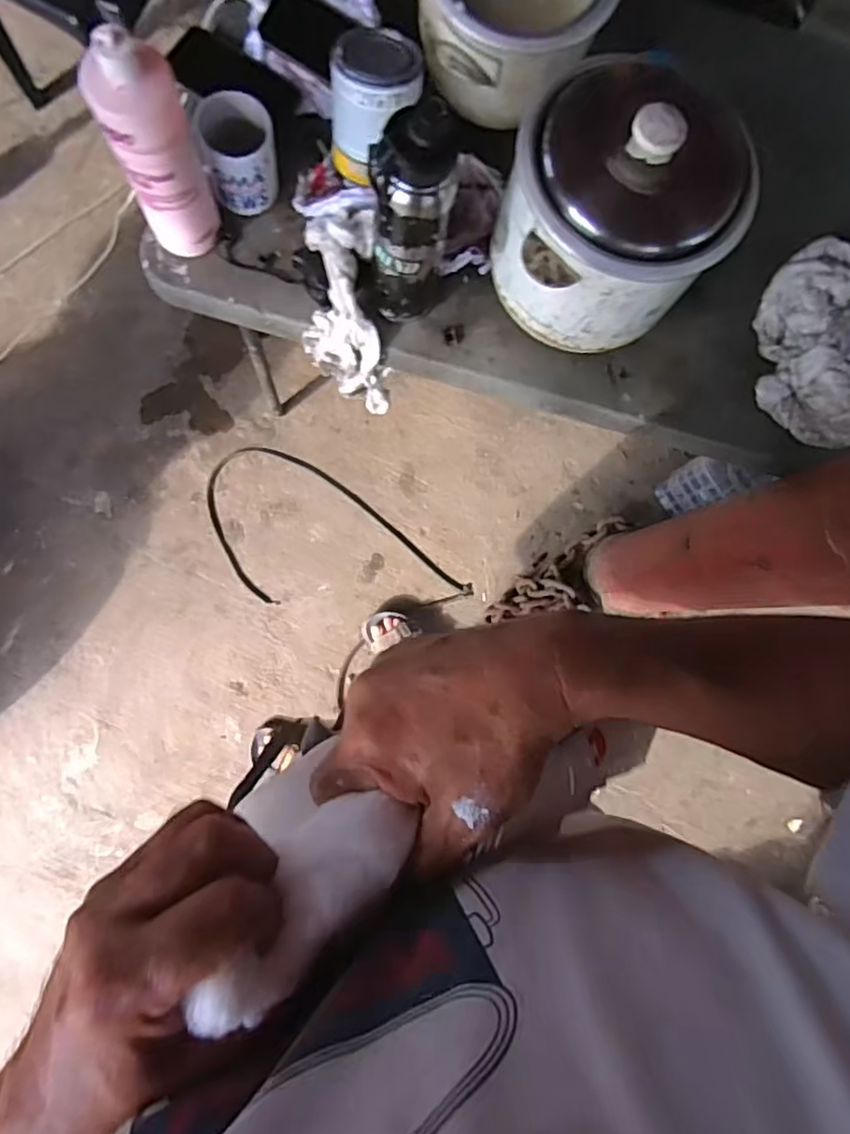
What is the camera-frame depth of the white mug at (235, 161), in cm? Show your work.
Edges: (222, 90), (256, 216)
Real size parallel to the image plane ≈ 15.3 cm
Size in the image = √((256 − 222)² + (216 − 90)²) = 131 px
Focal length ≈ 630 px
Depth = focal length × real size ÷ size in the image = 630 × 15.3 ÷ 131 = 73.6 cm
